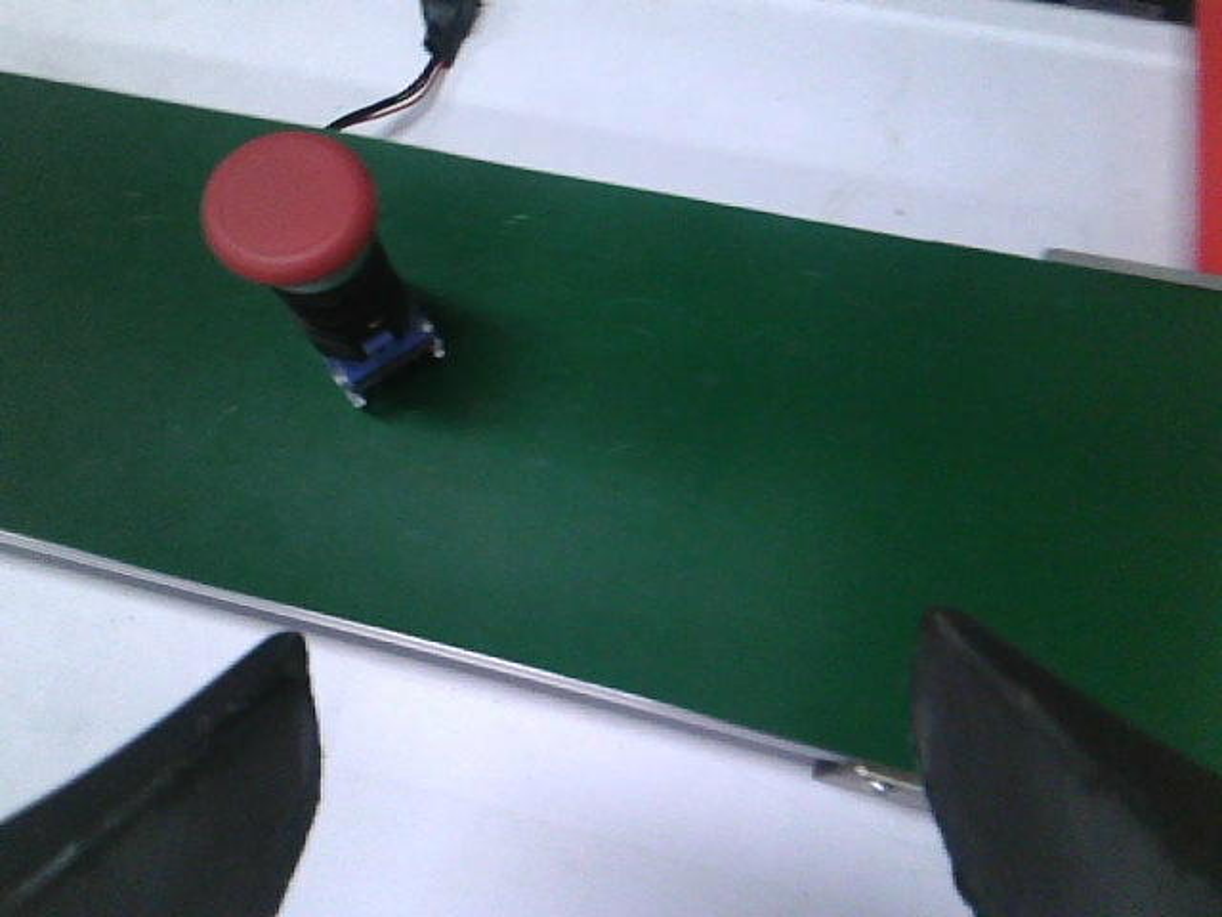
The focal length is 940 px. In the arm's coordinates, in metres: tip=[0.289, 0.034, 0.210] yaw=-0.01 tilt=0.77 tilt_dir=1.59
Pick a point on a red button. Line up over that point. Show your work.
Red button: at (316, 249)
Going straight down, the gripper lands at: (648, 790)
Gap right in the image ≈ -0.062 m
Gap up in the image ≈ 0.094 m
Image right, in the arm's axes = (cos(yaw), sin(yaw)) = (cos(-0.01), sin(-0.01)) = (1.000, -0.010)
Image up, in the arm's axes = (-sin(yaw), cos(yaw)) = (0.010, 1.000)
Move = gap right × image right + gap up × image up = -0.062 × (1.000, -0.010) + 0.094 × (0.010, 1.000) = (-0.061, 0.095) m
Goal = tip + move = (0.289, 0.034) + (-0.061, 0.095) = (0.228, 0.129) m
Length of the move = √((-0.061)² + 0.095²) = 0.113 m
Already lined up (within 0.02 m)? 0.113 ≥ 0.02, so no
